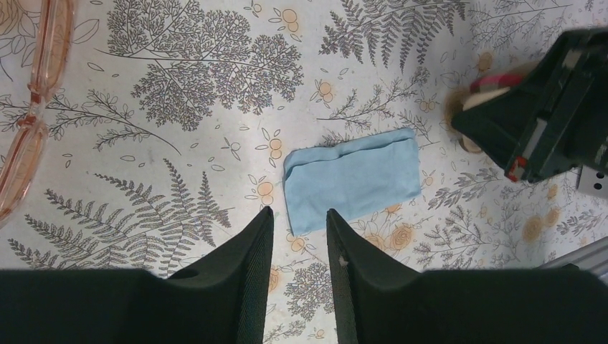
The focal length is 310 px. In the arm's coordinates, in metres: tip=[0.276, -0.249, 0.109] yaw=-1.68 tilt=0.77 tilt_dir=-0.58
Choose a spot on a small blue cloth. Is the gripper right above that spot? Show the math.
Small blue cloth: at (355, 177)
Spot straight below the gripper: (249, 174)
Offset right in the picture: about 0.096 m
Offset up in the picture: about -0.010 m
Picture right, in the arm's axes = (cos(yaw), sin(yaw)) = (cos(-1.68), sin(-1.68)) = (-0.109, -0.994)
Picture up, in the arm's axes = (-sin(yaw), cos(yaw)) = (0.994, -0.109)
Move = offset right * picture right + offset up * picture up = 0.096 * (-0.109, -0.994) + (-0.010) * (0.994, -0.109) = (-0.020, -0.094) m
New position = tip + move = (0.276, -0.249) + (-0.020, -0.094) = (0.256, -0.343) m
Length of the move = sqrt((-0.020)^2 + (-0.094)^2) = 0.096 m
Lined up (within 0.02 m)? 0.096 >= 0.02, so no
